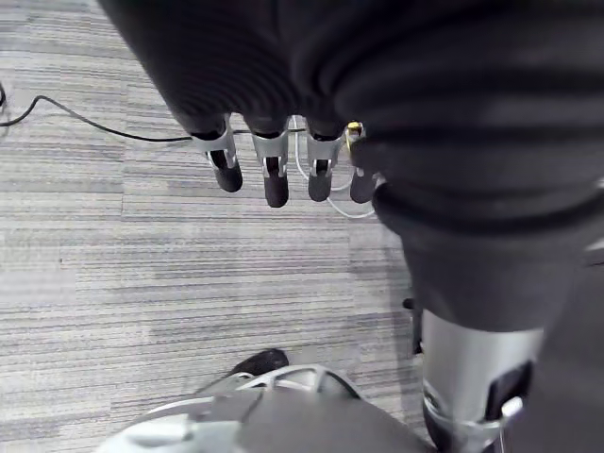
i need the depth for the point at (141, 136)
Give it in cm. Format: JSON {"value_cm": 65.1}
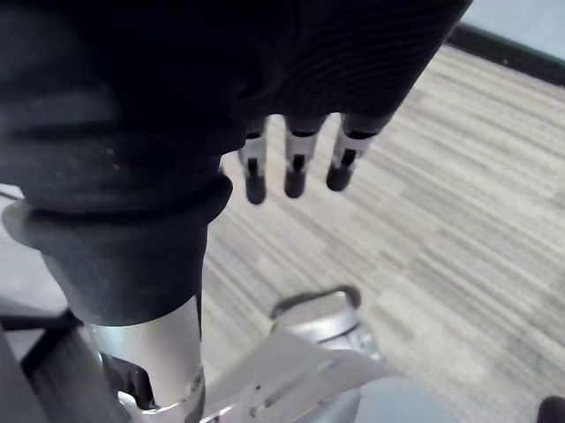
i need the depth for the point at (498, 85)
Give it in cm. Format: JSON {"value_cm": 58.9}
